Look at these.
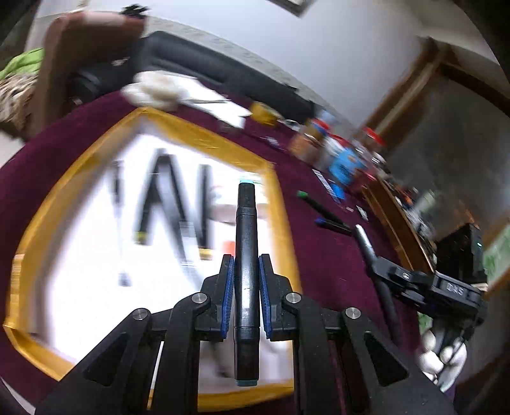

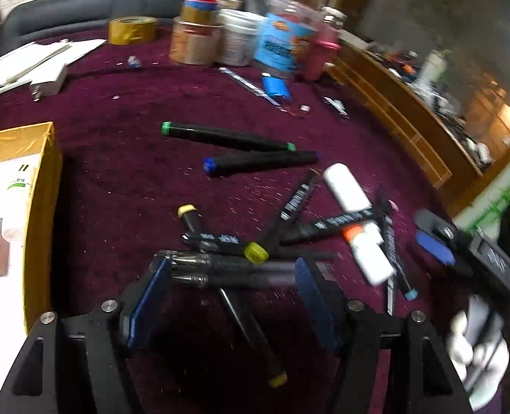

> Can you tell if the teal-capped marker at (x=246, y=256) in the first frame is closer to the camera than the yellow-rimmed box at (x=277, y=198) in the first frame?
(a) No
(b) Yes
(b) Yes
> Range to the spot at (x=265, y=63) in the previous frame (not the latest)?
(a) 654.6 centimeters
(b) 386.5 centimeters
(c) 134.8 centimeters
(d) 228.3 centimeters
(c) 134.8 centimeters
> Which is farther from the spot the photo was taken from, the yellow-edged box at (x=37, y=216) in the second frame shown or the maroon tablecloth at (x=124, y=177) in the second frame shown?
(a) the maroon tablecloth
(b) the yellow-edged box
(a) the maroon tablecloth
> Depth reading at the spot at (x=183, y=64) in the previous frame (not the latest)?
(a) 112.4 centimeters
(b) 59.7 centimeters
(a) 112.4 centimeters
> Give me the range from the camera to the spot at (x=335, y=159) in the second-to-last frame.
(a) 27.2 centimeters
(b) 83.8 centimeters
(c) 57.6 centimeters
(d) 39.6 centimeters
(c) 57.6 centimeters
